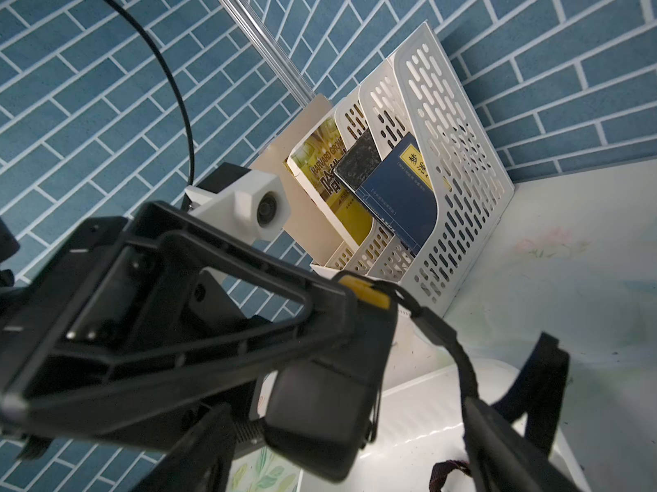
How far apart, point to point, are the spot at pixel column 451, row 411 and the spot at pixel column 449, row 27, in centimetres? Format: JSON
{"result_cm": 46.3}
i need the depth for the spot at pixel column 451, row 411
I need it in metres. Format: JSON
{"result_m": 0.269}
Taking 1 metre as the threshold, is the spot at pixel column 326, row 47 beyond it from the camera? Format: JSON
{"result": false}
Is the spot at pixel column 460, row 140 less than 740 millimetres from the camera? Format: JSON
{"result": true}
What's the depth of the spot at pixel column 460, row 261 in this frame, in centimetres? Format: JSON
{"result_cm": 39.0}
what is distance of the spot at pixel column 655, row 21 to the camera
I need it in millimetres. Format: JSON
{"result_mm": 262}
